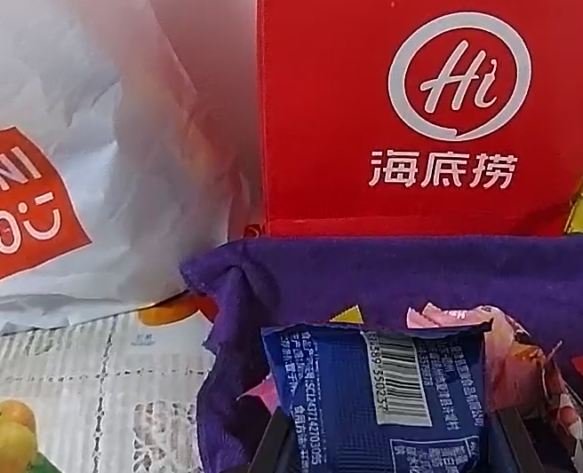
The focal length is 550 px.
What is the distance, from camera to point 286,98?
299mm

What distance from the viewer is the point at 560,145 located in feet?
1.06

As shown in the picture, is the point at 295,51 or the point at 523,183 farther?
the point at 523,183

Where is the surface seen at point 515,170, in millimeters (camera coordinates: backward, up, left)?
(-334, 45, -144)

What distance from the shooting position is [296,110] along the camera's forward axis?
0.30m

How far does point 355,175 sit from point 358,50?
0.09m

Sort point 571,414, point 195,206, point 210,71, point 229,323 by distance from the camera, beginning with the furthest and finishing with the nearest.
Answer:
point 210,71, point 195,206, point 229,323, point 571,414

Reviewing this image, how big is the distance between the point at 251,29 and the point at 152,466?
29.0 cm

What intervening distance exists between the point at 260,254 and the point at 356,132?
101mm

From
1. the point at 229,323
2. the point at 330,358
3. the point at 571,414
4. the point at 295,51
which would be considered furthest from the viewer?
the point at 229,323

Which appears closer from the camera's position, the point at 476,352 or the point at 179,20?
the point at 476,352

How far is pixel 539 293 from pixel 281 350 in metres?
0.31

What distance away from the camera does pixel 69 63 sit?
231 millimetres

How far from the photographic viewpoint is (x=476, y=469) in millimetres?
96

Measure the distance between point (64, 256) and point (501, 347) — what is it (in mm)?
249

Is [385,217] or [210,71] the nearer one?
[385,217]

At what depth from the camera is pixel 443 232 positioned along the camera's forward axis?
36.7 centimetres

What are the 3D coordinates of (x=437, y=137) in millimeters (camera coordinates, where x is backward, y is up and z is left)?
(-318, 60, -86)

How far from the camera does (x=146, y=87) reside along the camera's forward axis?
10.82 inches

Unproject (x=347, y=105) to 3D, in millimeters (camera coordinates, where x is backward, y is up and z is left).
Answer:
(-303, 75, -30)

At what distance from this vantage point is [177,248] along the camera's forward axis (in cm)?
33.7

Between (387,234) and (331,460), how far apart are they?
281mm

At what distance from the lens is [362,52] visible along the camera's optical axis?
28.1cm
